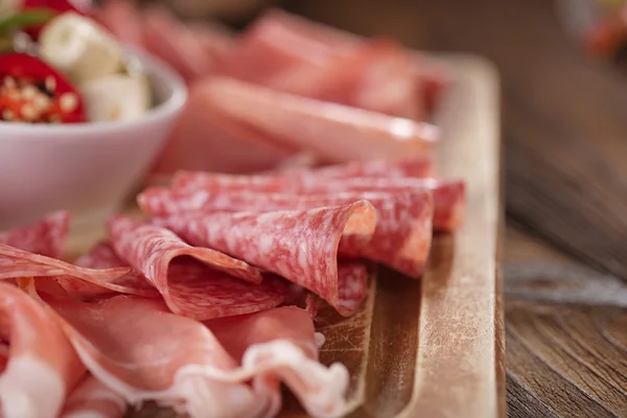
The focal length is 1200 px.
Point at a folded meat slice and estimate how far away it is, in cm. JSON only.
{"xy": [387, 238], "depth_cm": 31.5}
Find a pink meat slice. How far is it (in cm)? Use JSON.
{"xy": [308, 186], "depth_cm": 33.9}
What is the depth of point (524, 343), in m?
0.323
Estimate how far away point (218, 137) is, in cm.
40.6
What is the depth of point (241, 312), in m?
0.284
